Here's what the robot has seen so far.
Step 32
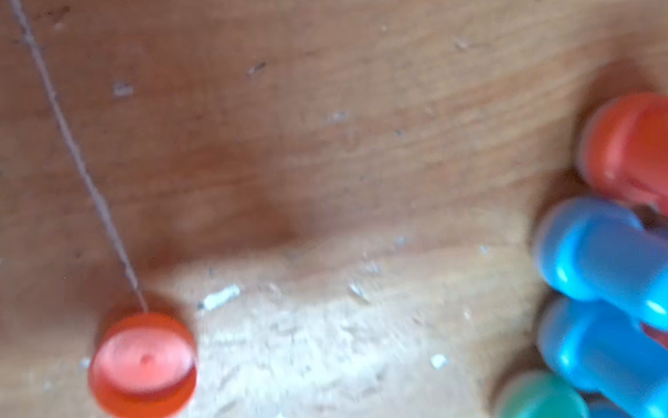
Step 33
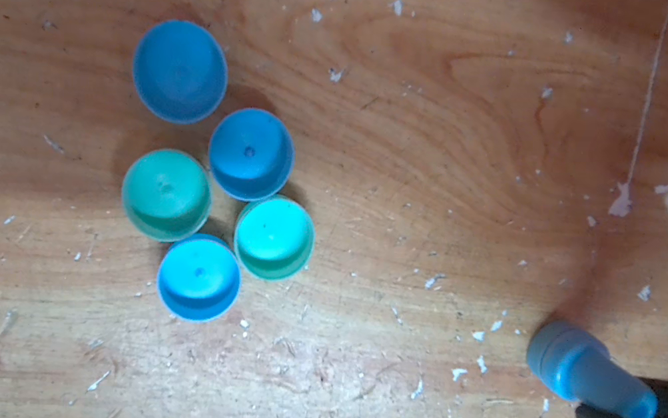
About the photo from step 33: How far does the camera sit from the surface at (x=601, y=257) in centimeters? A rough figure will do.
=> 20 centimetres
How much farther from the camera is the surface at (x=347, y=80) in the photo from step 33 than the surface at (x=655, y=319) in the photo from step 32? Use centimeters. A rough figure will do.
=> 4 centimetres
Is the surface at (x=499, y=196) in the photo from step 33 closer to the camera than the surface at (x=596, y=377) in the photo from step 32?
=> No
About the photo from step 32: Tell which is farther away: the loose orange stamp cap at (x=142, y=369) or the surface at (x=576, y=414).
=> The surface at (x=576, y=414)
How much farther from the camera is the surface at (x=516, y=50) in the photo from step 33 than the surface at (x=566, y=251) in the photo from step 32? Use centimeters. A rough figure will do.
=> 4 centimetres
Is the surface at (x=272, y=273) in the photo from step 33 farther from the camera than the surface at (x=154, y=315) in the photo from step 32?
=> Yes
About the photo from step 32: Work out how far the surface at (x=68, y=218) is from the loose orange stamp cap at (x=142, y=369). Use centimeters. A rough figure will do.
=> 4 centimetres
